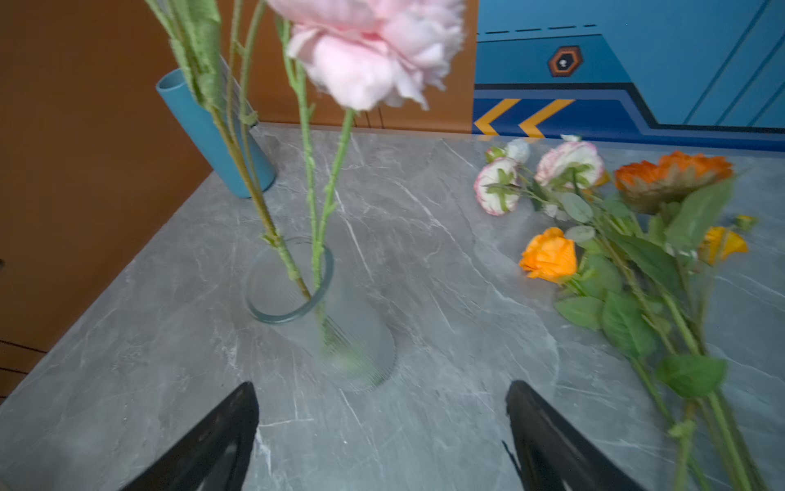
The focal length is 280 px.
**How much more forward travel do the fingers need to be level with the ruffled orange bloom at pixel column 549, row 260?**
Approx. 217 mm.

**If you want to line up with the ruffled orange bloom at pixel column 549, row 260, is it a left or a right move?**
Right.

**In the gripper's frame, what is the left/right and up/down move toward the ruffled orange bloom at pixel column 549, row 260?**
201 mm right; 82 mm down.

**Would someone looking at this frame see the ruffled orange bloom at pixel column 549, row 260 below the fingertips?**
No.

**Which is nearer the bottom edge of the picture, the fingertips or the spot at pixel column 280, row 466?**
The spot at pixel column 280, row 466.

